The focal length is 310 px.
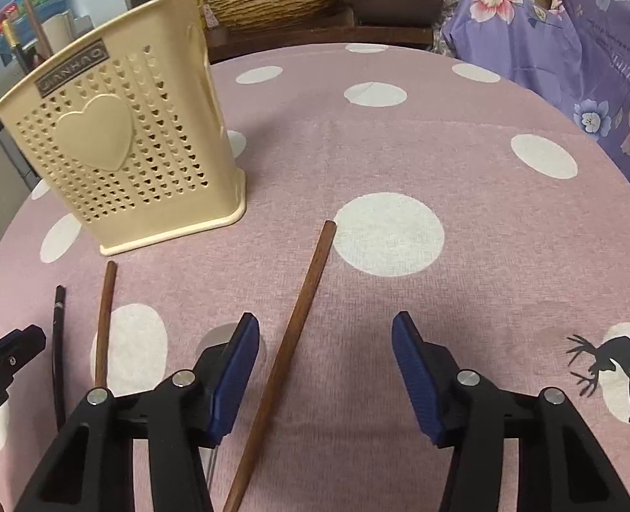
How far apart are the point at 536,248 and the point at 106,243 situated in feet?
1.033

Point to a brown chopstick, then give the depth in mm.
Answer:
[295,322], 158 mm

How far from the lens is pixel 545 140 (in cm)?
22.7

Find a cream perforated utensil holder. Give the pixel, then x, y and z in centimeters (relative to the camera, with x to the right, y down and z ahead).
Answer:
[124,162], at (-11.7, -5.5, 15.6)

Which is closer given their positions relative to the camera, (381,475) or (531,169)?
(381,475)

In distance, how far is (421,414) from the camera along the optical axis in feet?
0.258

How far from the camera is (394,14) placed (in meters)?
0.489

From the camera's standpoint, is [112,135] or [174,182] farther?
[174,182]

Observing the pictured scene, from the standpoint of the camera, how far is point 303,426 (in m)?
0.129

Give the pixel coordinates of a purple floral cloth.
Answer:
(627,82)

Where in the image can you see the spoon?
[220, 335]

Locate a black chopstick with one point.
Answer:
(58, 347)

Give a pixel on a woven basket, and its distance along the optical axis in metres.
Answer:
(275,0), 0.531 metres

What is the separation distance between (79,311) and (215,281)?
12.5cm

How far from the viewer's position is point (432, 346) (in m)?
0.094

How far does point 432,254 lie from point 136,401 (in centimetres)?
16.5

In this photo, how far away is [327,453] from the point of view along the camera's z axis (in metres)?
0.120

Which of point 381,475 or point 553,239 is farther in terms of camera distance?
point 553,239

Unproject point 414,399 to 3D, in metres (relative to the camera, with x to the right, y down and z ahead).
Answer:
(0.031, 0.046, 0.087)

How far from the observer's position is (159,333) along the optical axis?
0.551ft

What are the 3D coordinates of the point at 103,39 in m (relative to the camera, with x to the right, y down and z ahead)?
(-0.104, -0.102, 0.094)

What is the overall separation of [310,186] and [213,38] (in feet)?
2.515

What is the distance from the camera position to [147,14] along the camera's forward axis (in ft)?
0.304
